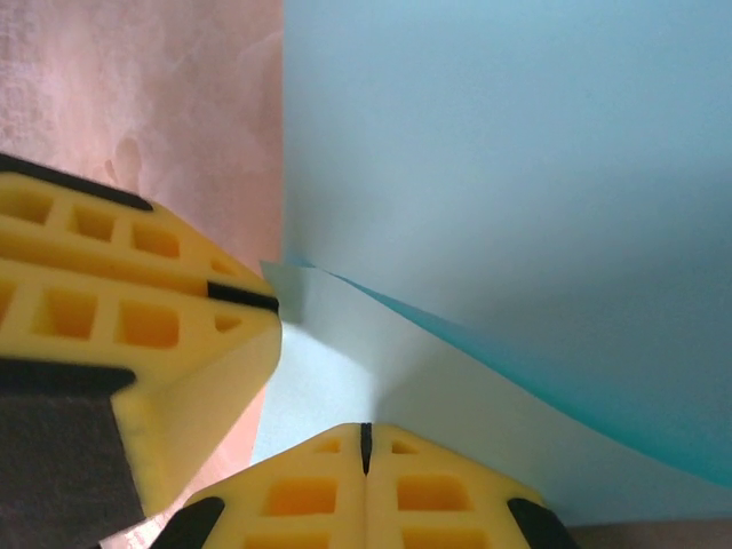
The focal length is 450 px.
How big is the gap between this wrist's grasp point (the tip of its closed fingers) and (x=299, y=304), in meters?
0.04

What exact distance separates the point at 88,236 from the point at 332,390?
0.06m

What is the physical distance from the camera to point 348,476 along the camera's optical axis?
6.9 cm

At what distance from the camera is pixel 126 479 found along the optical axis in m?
0.07

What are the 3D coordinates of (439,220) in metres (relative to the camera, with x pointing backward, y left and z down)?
(-0.075, -0.012, -0.010)

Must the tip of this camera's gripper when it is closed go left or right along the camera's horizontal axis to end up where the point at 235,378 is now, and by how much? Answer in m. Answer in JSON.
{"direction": "left", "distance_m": 0.025}

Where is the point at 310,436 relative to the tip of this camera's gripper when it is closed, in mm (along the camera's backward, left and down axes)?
(-20, 15, 4)

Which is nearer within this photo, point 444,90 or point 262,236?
point 444,90

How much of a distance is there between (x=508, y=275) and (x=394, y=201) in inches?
0.98

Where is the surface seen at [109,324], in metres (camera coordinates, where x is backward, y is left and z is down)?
(-0.069, 0.040, 0.007)

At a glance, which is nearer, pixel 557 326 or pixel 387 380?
pixel 557 326

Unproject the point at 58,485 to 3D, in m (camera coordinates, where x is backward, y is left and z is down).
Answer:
(-0.065, 0.045, 0.030)

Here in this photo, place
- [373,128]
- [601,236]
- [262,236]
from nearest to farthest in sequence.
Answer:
[601,236]
[373,128]
[262,236]

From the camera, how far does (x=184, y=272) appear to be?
3.44 inches

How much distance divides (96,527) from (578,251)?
87 mm

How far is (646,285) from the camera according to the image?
0.06m

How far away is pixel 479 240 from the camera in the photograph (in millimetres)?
71

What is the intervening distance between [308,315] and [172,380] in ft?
0.14

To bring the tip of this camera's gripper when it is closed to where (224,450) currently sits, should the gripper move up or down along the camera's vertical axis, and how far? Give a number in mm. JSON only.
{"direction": "down", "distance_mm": 23}

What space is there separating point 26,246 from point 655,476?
101 millimetres

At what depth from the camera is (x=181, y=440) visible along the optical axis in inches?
2.90

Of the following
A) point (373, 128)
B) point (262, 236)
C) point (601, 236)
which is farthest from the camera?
point (262, 236)

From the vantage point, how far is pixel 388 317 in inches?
3.42

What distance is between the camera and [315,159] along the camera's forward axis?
94 mm

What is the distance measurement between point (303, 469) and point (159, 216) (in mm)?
62

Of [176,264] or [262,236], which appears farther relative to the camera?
[262,236]

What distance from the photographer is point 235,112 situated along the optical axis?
4.40 inches
